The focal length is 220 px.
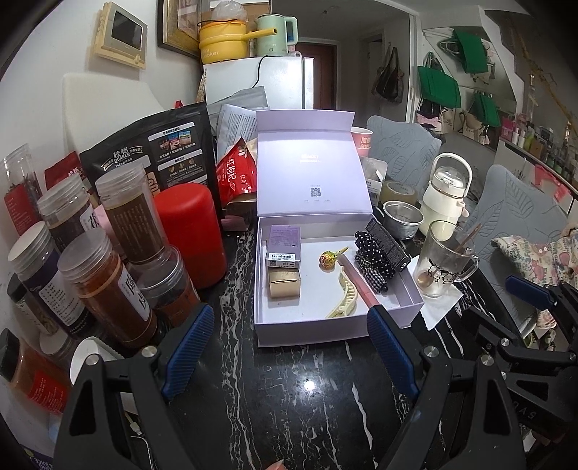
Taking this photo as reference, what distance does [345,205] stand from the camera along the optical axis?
409 millimetres

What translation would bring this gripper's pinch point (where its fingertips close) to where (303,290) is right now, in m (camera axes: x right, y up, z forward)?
(0.024, -0.036, 0.206)

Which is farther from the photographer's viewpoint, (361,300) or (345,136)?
(345,136)

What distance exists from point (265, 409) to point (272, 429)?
0.027 meters

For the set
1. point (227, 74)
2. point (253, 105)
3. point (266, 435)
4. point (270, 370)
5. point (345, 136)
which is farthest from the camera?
point (227, 74)

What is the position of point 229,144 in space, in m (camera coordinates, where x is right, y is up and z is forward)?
(-0.157, 0.270, 0.538)

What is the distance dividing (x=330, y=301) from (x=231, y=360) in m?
0.165

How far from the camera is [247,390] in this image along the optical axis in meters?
0.221

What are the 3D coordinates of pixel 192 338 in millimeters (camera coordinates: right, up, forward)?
(-43, -42, 88)

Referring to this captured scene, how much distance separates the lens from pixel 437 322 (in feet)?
0.899

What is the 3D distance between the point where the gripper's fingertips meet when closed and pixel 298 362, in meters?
0.166

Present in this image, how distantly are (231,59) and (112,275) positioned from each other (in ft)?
3.354

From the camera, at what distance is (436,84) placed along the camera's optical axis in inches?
44.63

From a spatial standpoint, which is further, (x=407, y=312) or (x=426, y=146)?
(x=426, y=146)

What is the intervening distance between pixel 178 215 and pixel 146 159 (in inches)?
5.41

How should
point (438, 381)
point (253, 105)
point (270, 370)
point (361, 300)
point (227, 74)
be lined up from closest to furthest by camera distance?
1. point (438, 381)
2. point (270, 370)
3. point (361, 300)
4. point (253, 105)
5. point (227, 74)

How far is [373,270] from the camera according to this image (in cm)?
33.3

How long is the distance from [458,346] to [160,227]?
0.439 meters

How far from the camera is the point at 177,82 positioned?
623mm

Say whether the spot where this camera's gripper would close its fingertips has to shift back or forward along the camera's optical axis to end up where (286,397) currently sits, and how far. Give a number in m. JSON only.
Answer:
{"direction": "forward", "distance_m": 0.084}

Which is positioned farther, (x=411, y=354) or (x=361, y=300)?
(x=361, y=300)

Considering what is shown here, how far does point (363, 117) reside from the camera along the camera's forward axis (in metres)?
2.596

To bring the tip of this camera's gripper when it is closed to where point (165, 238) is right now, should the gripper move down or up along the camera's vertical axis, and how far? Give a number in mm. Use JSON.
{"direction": "up", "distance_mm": 42}

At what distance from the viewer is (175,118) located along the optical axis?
11.64 inches

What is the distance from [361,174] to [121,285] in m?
0.449

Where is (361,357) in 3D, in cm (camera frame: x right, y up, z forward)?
(9.6, -14.7, 25.0)

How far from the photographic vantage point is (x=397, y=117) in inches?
67.83
